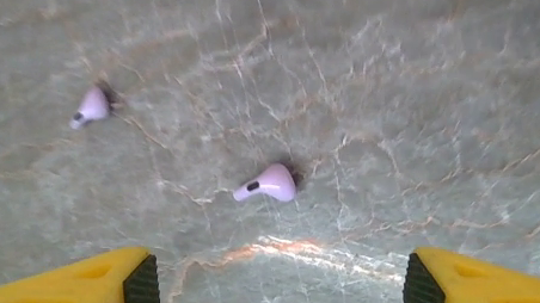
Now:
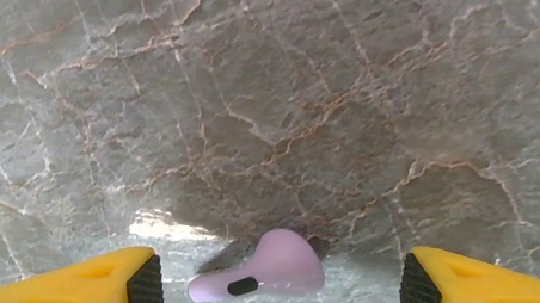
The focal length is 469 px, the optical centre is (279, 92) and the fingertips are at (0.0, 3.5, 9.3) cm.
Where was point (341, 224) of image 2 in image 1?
[309, 167]
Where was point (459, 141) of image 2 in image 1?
[367, 126]
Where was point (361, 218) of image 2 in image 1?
[319, 164]
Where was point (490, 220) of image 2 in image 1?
[382, 171]
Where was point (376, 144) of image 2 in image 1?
[328, 125]
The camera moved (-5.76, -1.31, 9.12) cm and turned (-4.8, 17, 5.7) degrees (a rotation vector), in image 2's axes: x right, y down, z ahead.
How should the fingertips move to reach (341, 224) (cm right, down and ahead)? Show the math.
In image 1: (309, 167)
Lens distortion: small
With the camera's turn undone = (309, 167) rotated by (4.8, -17, -5.7) degrees = (174, 132)
Disparity in x = 174 − 341 = -167 px
Pixels from centre = 174 − 279 = -105 px
Depth = (focal length × move right − pixels from centre × move ahead) / disparity = (469 × (-5.76) − (-105) × 9.12) / (-167) = (-2701.44 − (-957.6)) / (-167) = -1743.84 / (-167) = 10.4 cm
Right of the camera = (x − centre x) × depth / focal length = (341 − 279) × 10.4 / 469 = 1.4 cm
Down from the camera = (y − centre y) × depth / focal length = (224 − 92) × 10.4 / 469 = 2.9 cm
Offset = (right, down, depth) − fingertips = (1.4, 2.9, 10.4) − (0.0, 3.5, 9.3) = (1.4, -0.6, 1.1) cm
Between the fingers? maybe
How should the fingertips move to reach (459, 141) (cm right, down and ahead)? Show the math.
In image 1: (367, 126)
Lens distortion: small
With the camera's turn undone = (367, 126) rotated by (4.8, -17, -5.7) degrees = (228, 84)
Disparity in x = 228 − 459 = -231 px
Pixels from centre = 228 − 279 = -51 px
Depth = (focal length × move right − pixels from centre × move ahead) / disparity = (469 × (-5.76) − (-51) × 9.12) / (-231) = (-2701.44 − (-465.12)) / (-231) = -2236.32 / (-231) = 9.7 cm
Right of the camera = (x − centre x) × depth / focal length = (459 − 279) × 9.7 / 469 = 3.7 cm
Down from the camera = (y − centre y) × depth / focal length = (141 − 92) × 9.7 / 469 = 1.0 cm
Offset = (right, down, depth) − fingertips = (3.7, 1.0, 9.7) − (0.0, 3.5, 9.3) = (3.7, -2.5, 0.4) cm
Between the fingers? no
